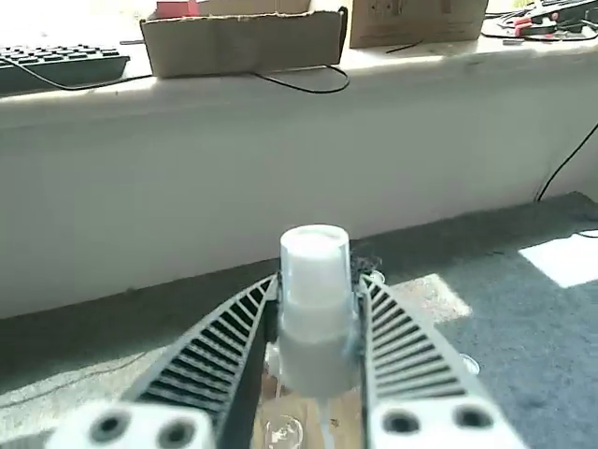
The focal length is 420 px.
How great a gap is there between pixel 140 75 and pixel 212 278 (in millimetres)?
272

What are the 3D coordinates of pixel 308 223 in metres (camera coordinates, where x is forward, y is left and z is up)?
(0.581, -0.013, 0.002)

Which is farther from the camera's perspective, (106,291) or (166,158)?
(106,291)

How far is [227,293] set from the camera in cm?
54.3

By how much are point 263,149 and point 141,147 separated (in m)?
0.134

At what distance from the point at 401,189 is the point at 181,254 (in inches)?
12.55

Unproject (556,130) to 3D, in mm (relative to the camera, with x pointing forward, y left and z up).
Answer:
(660, -401, 147)

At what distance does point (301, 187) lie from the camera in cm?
54.7

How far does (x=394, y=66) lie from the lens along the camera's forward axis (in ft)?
1.536

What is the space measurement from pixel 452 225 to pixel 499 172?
111 mm

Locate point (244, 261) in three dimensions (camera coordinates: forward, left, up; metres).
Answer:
(0.576, 0.075, -0.050)

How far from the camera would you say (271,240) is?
0.574 m

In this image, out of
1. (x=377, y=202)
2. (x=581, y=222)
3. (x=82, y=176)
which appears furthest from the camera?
(x=581, y=222)

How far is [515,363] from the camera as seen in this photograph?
45.2 cm

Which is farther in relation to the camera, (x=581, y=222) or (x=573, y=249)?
(x=581, y=222)

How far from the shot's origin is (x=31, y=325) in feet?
1.648

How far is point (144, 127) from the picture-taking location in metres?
0.436

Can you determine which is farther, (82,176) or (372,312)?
(82,176)

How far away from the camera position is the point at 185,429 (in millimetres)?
74

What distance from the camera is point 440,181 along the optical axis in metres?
0.630

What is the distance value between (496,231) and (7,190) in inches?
25.22

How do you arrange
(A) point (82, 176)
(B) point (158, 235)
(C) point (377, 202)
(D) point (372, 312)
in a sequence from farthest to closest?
(C) point (377, 202) → (B) point (158, 235) → (A) point (82, 176) → (D) point (372, 312)

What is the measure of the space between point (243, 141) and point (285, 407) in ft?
0.940
